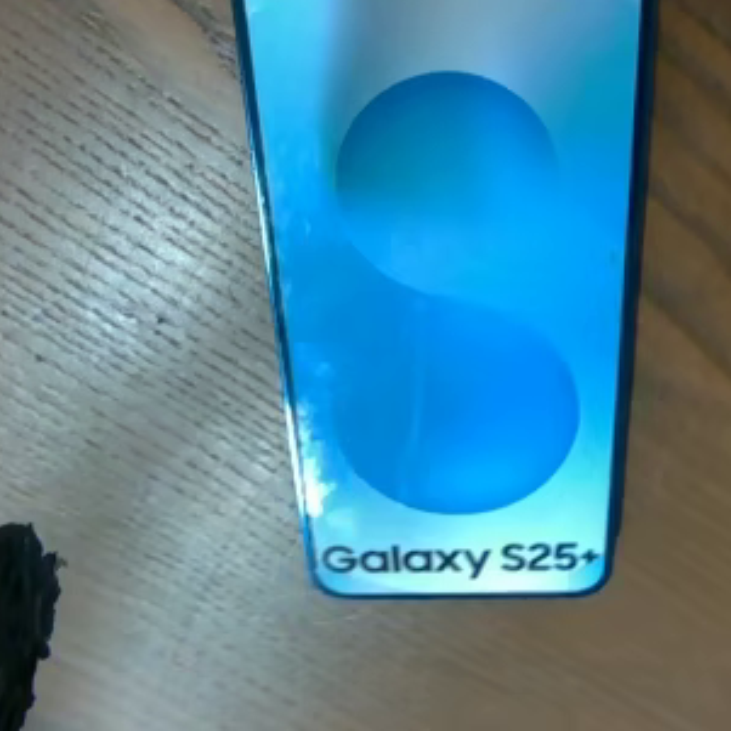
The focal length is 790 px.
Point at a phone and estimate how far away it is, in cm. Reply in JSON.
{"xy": [448, 27], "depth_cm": 14.2}
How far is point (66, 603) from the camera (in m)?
0.210
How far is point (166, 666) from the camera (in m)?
0.219
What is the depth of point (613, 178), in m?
0.153
